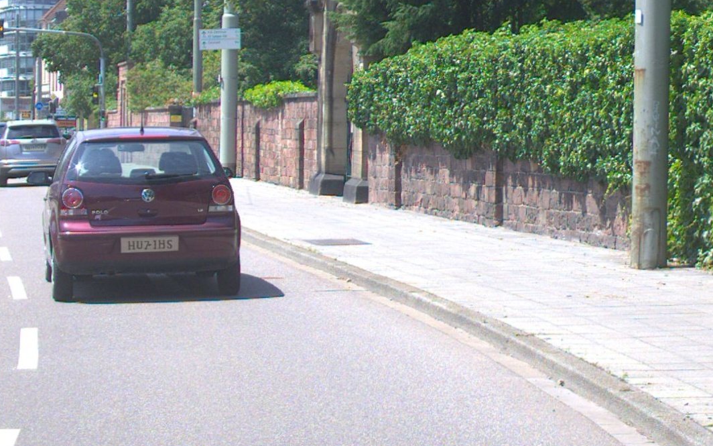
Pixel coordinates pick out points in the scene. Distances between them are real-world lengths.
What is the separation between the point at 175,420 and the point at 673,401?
2.54 metres

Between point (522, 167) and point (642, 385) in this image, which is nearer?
point (642, 385)

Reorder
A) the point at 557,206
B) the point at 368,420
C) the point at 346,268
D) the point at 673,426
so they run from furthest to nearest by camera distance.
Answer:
the point at 557,206
the point at 346,268
the point at 368,420
the point at 673,426

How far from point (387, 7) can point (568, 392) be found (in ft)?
80.5

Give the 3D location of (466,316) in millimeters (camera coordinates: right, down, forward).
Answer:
(803, 683, 16769)

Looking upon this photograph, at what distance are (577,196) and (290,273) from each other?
4.67 meters

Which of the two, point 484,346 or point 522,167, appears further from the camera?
point 522,167

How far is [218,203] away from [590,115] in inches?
265

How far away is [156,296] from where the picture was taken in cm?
2045

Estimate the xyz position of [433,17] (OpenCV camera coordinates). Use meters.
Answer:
(1.18, -3.14, 35.26)

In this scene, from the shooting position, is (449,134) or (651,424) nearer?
(651,424)

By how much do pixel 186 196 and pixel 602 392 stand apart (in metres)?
7.27

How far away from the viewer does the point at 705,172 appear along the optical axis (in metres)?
21.0

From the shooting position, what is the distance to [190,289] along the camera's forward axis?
21288mm

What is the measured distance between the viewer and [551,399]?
1254cm

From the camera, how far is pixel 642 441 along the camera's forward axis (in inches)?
427

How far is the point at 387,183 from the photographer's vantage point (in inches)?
1524

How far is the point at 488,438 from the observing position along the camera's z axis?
36.1 ft

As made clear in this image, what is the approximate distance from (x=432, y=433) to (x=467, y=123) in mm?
19683

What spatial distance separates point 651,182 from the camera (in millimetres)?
22554

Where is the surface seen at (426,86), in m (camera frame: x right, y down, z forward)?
(1.03, -1.99, 33.80)

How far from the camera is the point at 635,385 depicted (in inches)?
480

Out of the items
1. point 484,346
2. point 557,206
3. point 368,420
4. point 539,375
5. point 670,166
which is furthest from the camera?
point 557,206
